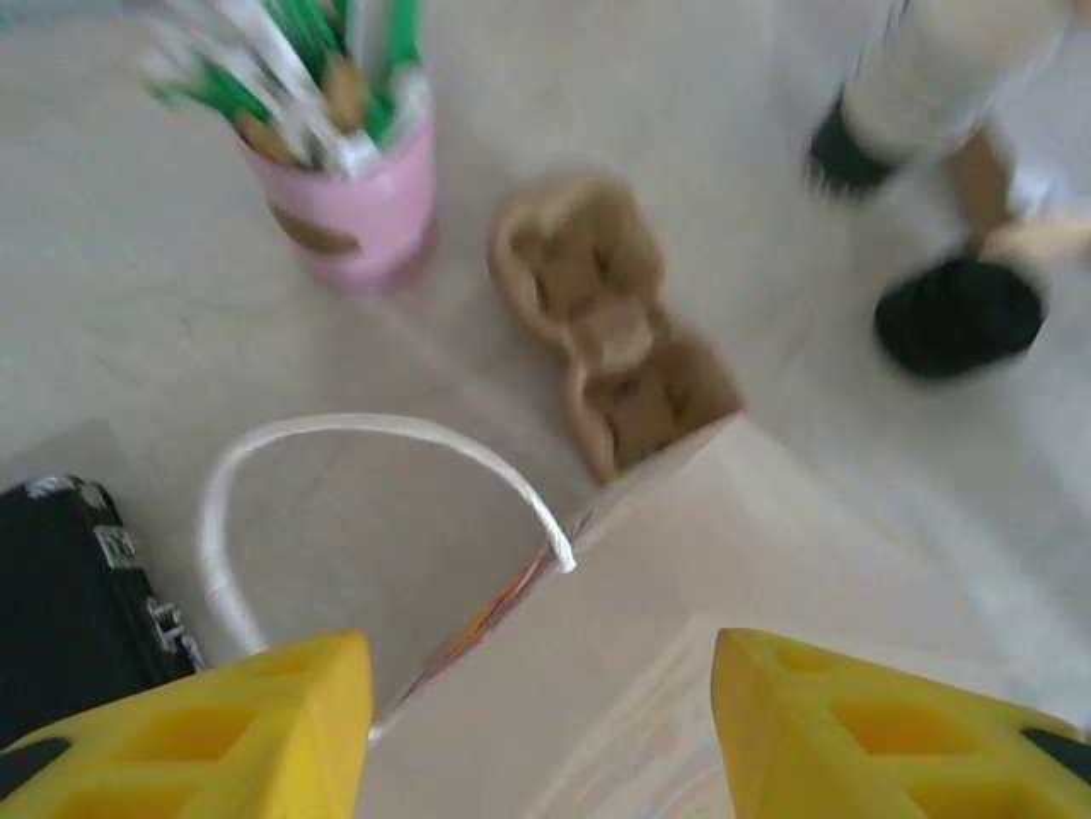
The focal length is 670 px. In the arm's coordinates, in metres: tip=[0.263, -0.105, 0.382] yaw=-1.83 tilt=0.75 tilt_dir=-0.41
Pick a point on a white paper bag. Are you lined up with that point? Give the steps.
White paper bag: at (716, 615)
Spot straight below the gripper: (462, 621)
Gap right in the picture ≈ 0.069 m
Gap up in the picture ≈ 0.005 m
Picture right, in the arm's axes = (cos(yaw), sin(yaw)) = (cos(-1.83), sin(-1.83)) = (-0.256, -0.967)
Picture up, in the arm's axes = (-sin(yaw), cos(yaw)) = (0.967, -0.256)
Move = gap right × picture right + gap up × picture up = 0.069 × (-0.256, -0.967) + 0.005 × (0.967, -0.256) = (-0.013, -0.068) m
Target = tip + move = (0.263, -0.105) + (-0.013, -0.068) = (0.250, -0.173) m
Distance to move = √((-0.013)² + (-0.068)²) = 0.069 m
Lined up (within 0.02 m)? 0.069 ≥ 0.02, so no
